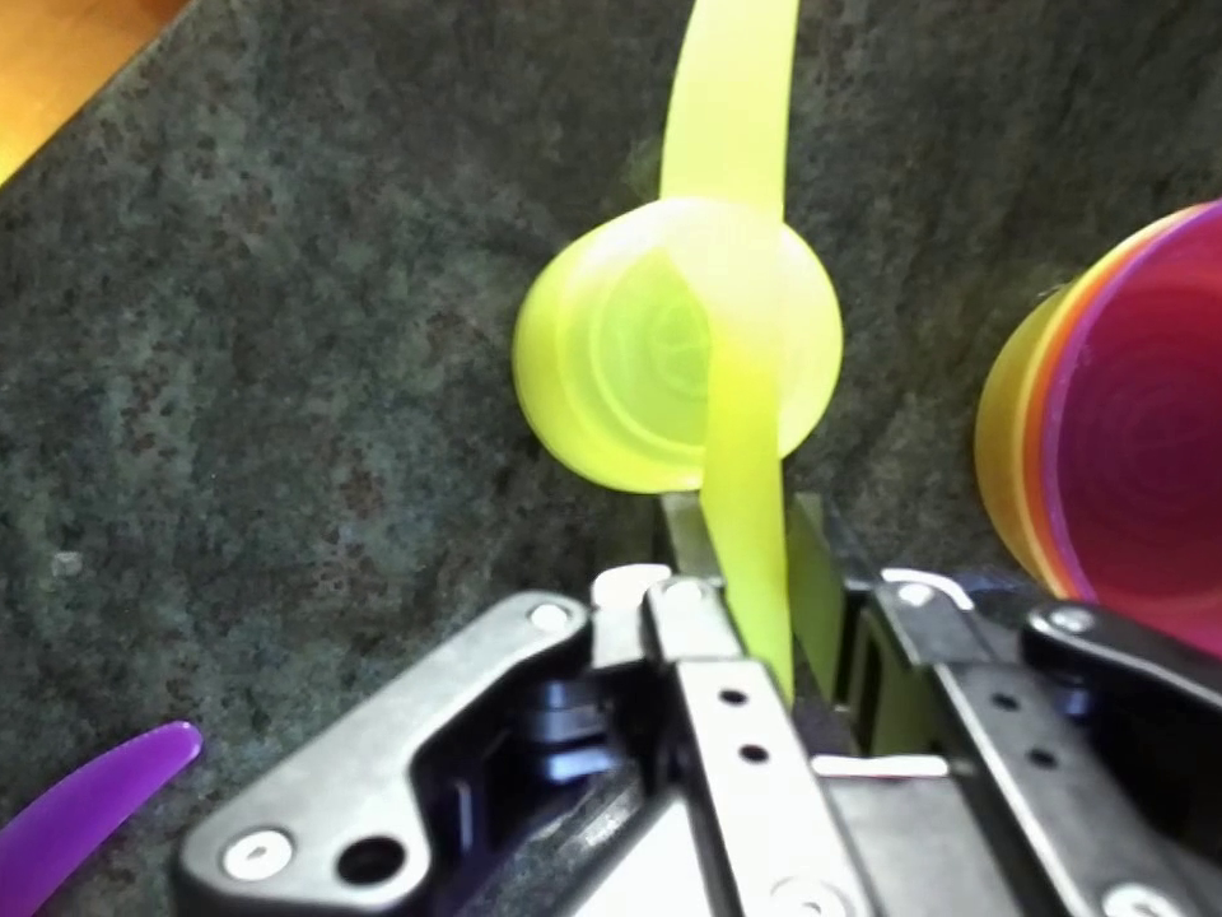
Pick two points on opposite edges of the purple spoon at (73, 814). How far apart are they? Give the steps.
Actual span ≈ 2.1 cm
Edges: (49, 790), (101, 843)
Span in the image = √((101 − 49)² + (843 − 790)²) = 74 px
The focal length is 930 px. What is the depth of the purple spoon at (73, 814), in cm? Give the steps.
Depth = focal length × actual span ÷ span in the image = 930 × 2.1 ÷ 74 = 26.4 cm
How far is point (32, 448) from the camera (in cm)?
25.6
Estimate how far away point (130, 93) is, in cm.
25.1
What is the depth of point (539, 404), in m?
0.242
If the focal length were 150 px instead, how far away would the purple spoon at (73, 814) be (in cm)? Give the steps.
Depth = focal length × actual span ÷ span in the image = 150 × 2.1 ÷ 74 = 4.3 cm
